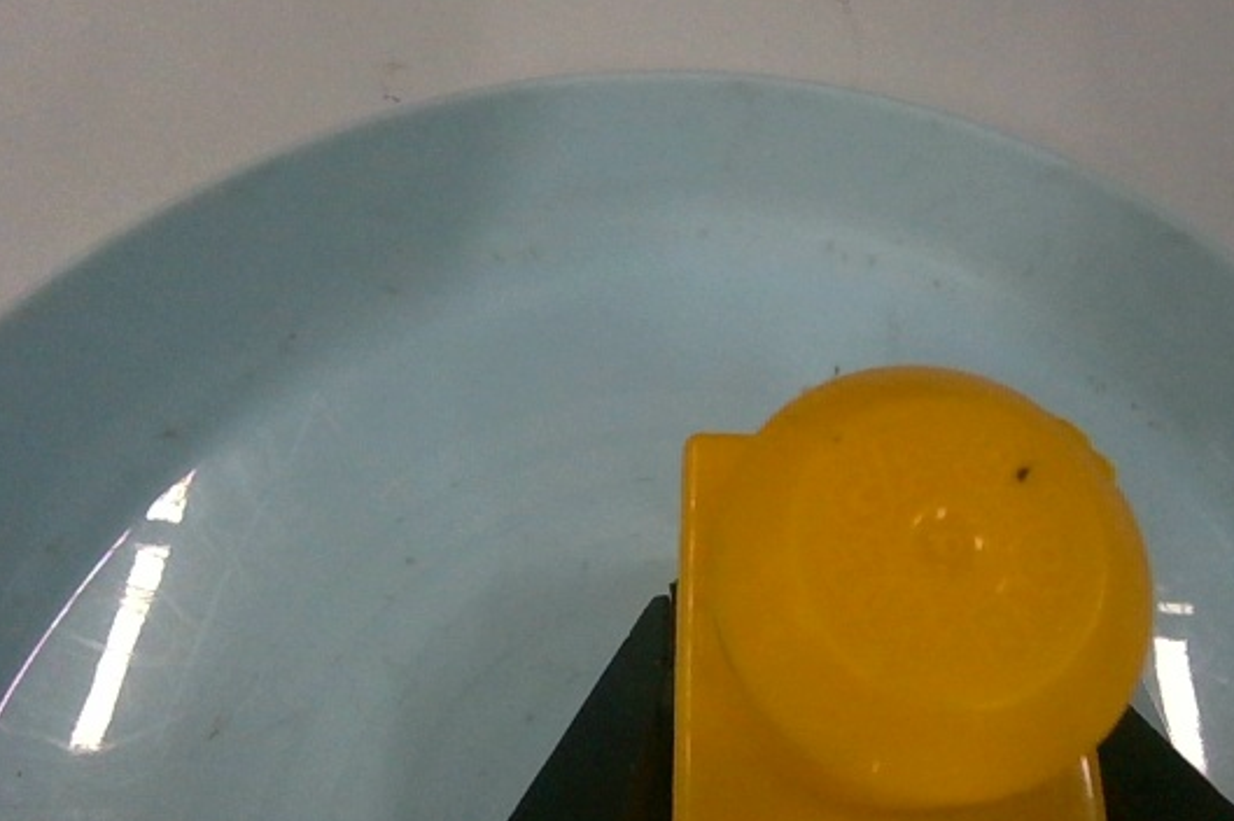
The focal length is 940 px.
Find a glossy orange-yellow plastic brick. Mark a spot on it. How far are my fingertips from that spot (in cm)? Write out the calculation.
Where the fingertips would meet: pixel (823, 635), depth ≈ 10.0 cm
Glossy orange-yellow plastic brick: pixel (910, 640), depth ≈ 6.0 cm
Forward = object depth − fingertip depth = 6.0 − 10.0 = -4.0 cm
Right of the fingertips ≈ 0.2 cm
Down from the fingertips ≈ -0.9 cm
Total distance = √(forward² + right² + down²) = √((-4.0)² + 0.2² + (-0.9)²) = 4.1 cm
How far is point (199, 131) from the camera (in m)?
0.141
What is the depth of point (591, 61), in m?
0.150
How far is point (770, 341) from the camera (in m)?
0.124
